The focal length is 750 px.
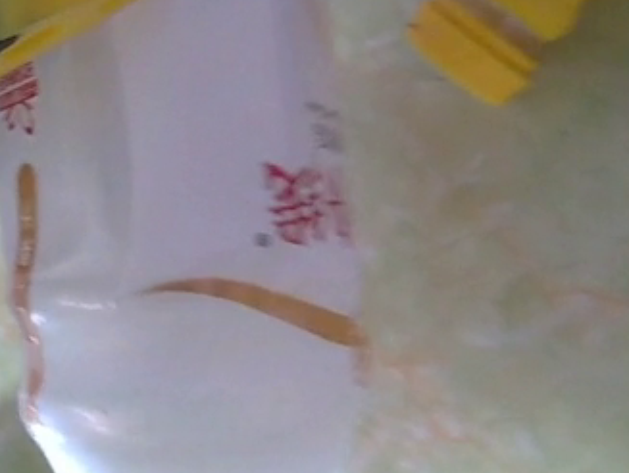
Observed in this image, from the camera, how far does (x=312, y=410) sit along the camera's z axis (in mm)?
131

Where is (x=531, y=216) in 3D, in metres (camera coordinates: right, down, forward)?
(0.071, -0.007, 0.253)

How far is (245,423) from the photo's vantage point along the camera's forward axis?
127 millimetres

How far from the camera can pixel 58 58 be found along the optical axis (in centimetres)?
12.2

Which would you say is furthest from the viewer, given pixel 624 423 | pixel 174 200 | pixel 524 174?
pixel 524 174

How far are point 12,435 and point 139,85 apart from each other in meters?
0.30

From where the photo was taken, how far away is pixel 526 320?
24.8cm

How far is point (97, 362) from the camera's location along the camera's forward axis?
0.12m

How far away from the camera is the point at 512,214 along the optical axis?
0.26 metres

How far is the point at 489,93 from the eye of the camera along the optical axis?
0.801 feet

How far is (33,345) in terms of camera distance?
0.13m

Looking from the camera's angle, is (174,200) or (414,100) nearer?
(174,200)

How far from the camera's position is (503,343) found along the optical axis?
0.822 ft

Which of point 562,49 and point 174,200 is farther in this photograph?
point 562,49

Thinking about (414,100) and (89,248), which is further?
(414,100)

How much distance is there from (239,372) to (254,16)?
6.0cm

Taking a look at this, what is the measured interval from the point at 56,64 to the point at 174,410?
0.06 meters

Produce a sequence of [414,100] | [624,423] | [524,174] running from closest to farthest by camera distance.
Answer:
[624,423] → [524,174] → [414,100]

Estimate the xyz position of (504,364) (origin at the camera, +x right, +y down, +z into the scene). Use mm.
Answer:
(61, 41, 249)

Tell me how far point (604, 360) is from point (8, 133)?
0.18 meters

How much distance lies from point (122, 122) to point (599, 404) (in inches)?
6.89

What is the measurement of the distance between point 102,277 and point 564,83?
186 millimetres

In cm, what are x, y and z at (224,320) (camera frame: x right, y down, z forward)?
(-1.5, 1.4, 12.5)
